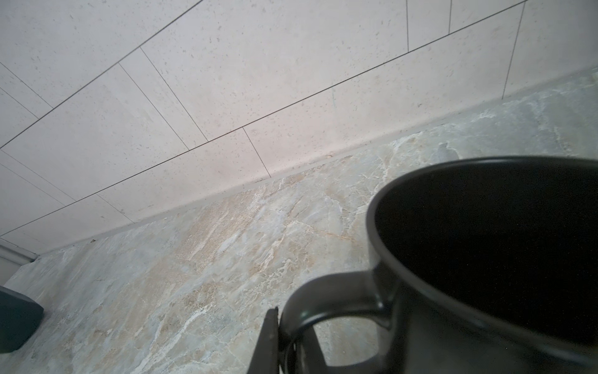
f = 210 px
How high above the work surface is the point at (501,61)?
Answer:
~24 mm
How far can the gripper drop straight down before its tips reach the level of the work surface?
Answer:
~78 mm
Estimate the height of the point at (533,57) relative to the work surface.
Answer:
~16 mm
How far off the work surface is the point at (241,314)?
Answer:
~0 mm
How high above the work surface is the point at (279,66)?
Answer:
~113 mm
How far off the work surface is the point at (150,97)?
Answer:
~149 mm
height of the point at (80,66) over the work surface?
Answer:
~207 mm
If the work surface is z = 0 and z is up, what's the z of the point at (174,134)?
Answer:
~98 mm
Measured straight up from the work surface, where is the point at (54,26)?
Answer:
~241 mm
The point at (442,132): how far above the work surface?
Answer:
~0 mm
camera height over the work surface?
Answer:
~172 mm
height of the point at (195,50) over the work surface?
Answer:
~164 mm
